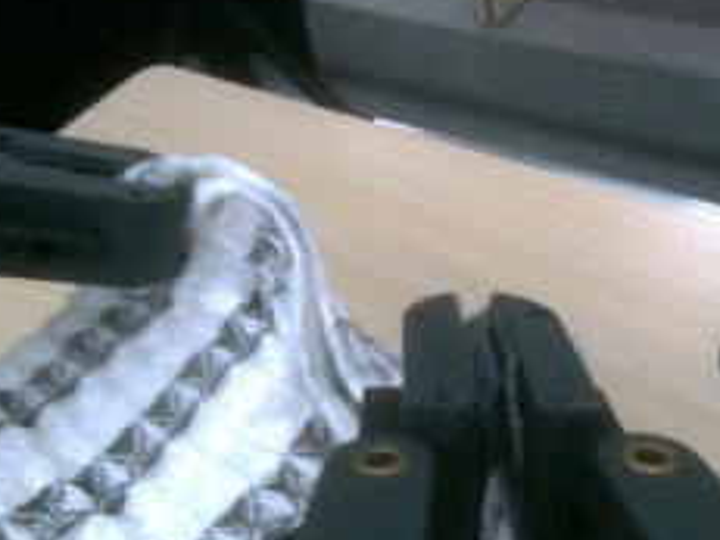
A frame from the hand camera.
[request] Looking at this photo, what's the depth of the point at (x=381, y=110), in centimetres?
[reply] Measured from the camera, the point at (x=381, y=110) is 159.5 cm away.
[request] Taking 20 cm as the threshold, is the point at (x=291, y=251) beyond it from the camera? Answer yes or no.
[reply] no
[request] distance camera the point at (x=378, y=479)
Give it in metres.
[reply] The z-distance from the camera to the point at (x=378, y=479) is 0.067 m.
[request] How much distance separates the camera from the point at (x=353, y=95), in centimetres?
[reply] Along the camera's viewing axis, the point at (x=353, y=95) is 166.4 cm out.
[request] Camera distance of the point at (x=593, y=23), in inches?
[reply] The z-distance from the camera to the point at (x=593, y=23) is 62.7 in.
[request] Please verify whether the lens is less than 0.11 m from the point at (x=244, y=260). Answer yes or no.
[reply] no
